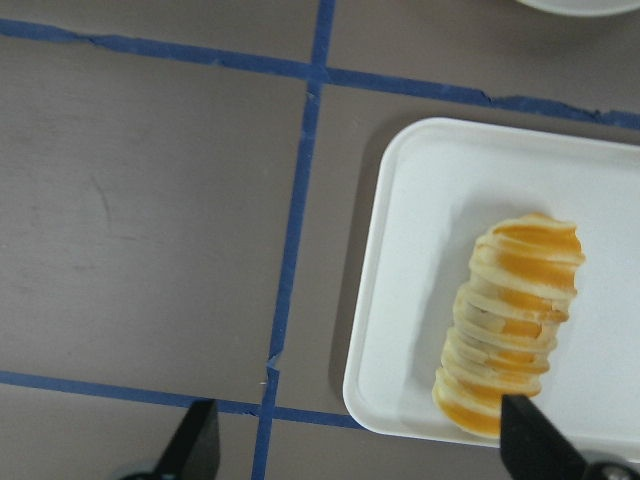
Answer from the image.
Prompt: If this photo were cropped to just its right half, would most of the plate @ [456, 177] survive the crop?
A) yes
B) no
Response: A)

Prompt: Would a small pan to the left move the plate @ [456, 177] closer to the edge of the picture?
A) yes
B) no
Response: A)

